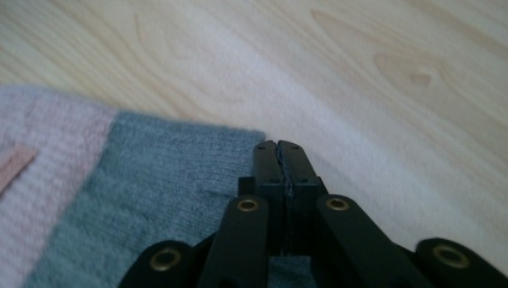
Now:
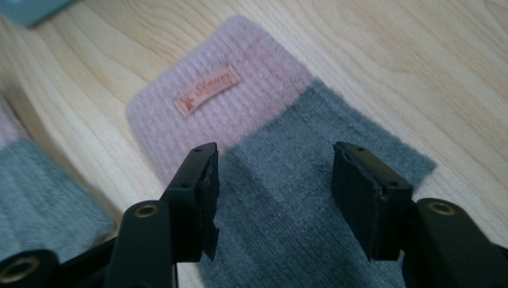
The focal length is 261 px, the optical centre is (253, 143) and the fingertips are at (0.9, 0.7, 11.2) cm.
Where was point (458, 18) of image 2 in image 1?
[288, 34]
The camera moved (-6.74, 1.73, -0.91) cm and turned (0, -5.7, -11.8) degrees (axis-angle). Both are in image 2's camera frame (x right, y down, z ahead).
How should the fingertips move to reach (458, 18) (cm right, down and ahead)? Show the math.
Same point in image 1: (288, 34)
Lens distortion: small
Without the rotation = (288, 34) rotated by (0, 5.7, 11.8) degrees = (337, 44)
Disparity in x = 337 − 458 = -121 px
Pixels from centre = 337 − 253 = 84 px
Depth = (focal length × move right − pixels from centre × move ahead) ÷ disparity = (261 × (-6.74) − 84 × (-0.91)) ÷ (-121) = (-1759.14 − (-76.44)) ÷ (-121) = -1682.7 ÷ (-121) = 13.9 cm
Right of the camera = (x − centre x) × depth ÷ focal length = (458 − 253) × 13.9 ÷ 261 = 10.9 cm
Down from the camera = (y − centre y) × depth ÷ focal length = (18 − 143) × 13.9 ÷ 261 = -6.7 cm
From the fingertips = (right, down, depth) − fingertips = (10.9, -6.7, 13.9) − (0.9, 0.7, 11.2) = (10.0, -7.4, 2.7) cm
Between the fingers? no
